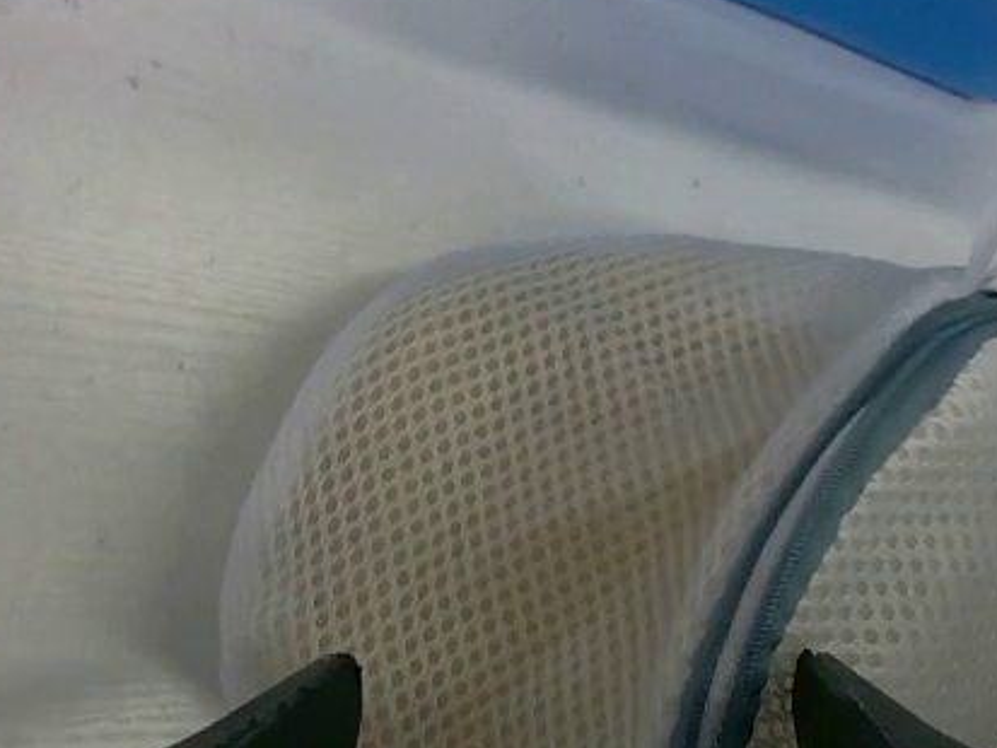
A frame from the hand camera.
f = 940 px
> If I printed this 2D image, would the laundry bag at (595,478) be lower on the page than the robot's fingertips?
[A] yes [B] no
[B] no
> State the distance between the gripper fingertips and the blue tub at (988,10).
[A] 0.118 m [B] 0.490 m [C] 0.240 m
[C] 0.240 m
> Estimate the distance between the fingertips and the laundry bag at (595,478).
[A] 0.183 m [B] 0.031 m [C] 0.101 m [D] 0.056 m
[B] 0.031 m
